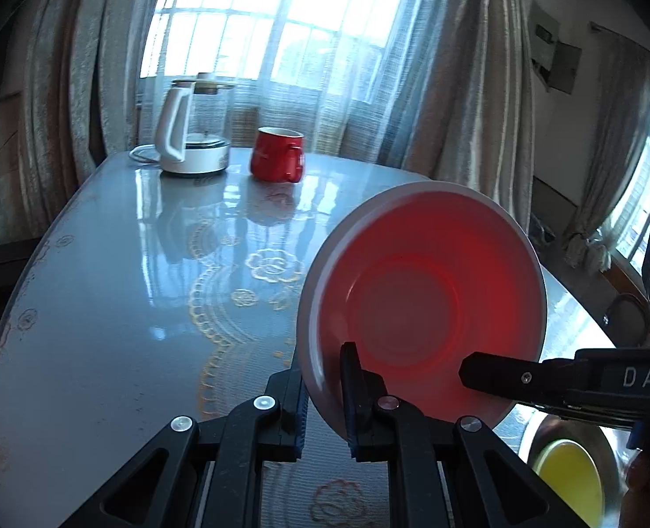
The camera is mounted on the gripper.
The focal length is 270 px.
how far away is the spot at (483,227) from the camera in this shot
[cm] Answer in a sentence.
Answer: From the lens, the spot at (483,227) is about 11.4 cm away.
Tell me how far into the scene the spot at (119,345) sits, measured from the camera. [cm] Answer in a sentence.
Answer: The camera sees the spot at (119,345) at a depth of 14.4 cm.
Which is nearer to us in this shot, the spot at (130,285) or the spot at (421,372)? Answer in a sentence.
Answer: Of the two, the spot at (130,285) and the spot at (421,372), the one nearest the camera is the spot at (421,372).
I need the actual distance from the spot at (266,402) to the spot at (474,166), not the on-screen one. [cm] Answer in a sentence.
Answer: The vector from the spot at (266,402) to the spot at (474,166) has a length of 112.1 cm.
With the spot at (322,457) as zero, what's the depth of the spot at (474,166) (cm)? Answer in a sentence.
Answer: Subtracting the depth of the spot at (322,457) from that of the spot at (474,166) gives 78.1 cm.
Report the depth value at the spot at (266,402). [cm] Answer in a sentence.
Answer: In this image, the depth of the spot at (266,402) is roughly 7.4 cm.
